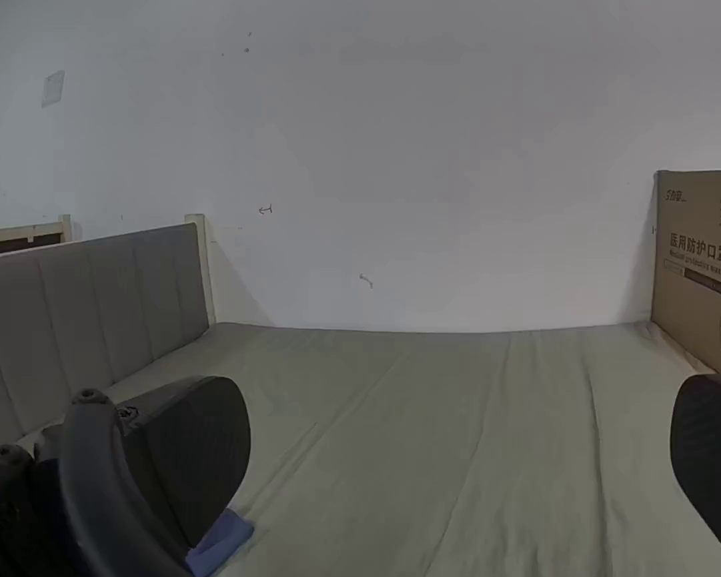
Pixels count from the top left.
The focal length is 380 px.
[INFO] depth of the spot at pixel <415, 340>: 112cm.
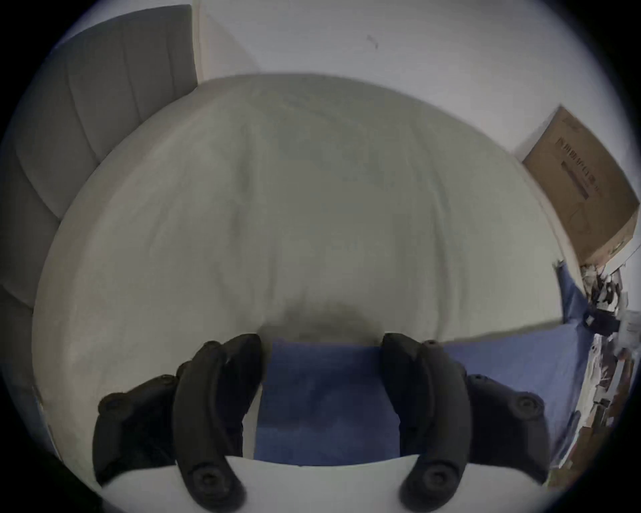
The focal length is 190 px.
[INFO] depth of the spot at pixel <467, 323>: 11cm.
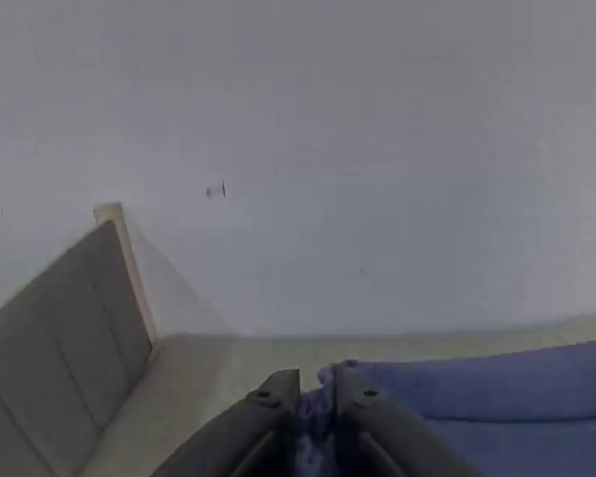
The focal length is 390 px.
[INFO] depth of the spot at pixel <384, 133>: 75cm.
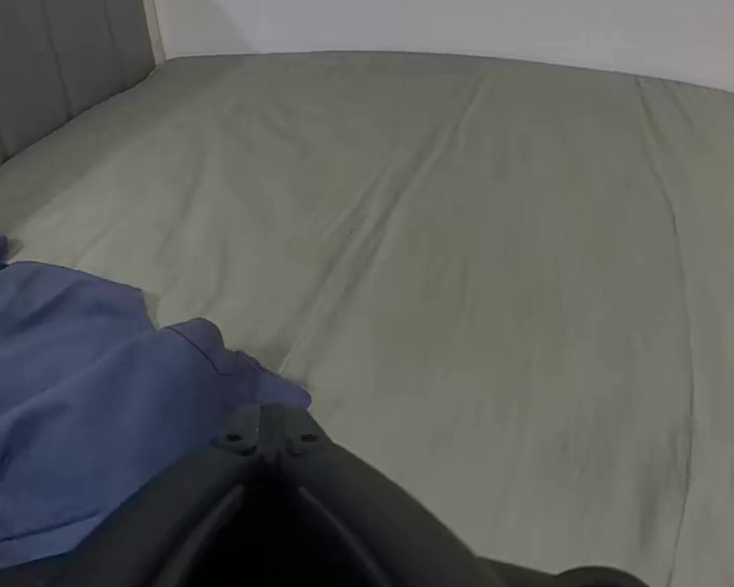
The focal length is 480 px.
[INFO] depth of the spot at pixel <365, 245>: 40cm.
